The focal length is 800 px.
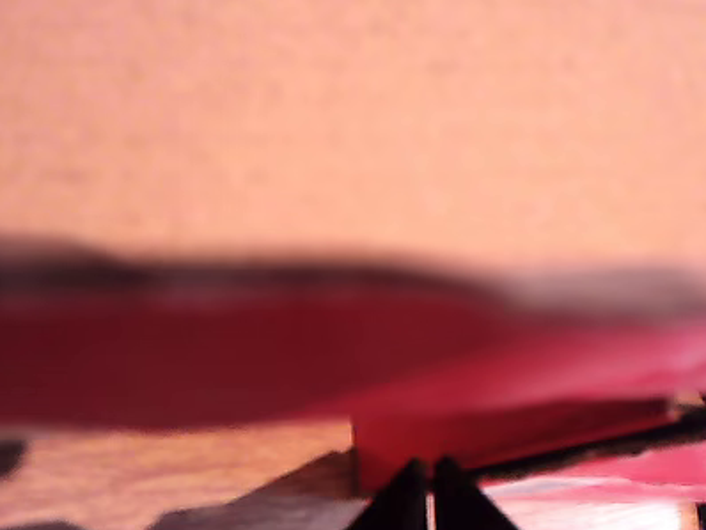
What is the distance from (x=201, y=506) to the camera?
143 mm

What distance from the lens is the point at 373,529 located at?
10.1 centimetres

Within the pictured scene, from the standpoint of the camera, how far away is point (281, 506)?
0.498 ft

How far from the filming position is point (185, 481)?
0.468 feet

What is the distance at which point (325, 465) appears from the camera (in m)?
0.16

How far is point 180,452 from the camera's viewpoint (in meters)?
0.14

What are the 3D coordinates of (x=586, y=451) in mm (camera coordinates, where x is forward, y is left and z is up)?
(104, -31, -25)

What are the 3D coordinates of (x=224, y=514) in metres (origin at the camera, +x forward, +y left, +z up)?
(0.145, 0.023, -0.045)

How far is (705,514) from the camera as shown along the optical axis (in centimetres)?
23.2

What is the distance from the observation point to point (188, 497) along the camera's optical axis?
0.14 meters

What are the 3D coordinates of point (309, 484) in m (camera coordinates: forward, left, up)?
(0.157, 0.009, -0.044)

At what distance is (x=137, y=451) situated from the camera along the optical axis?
0.14 m
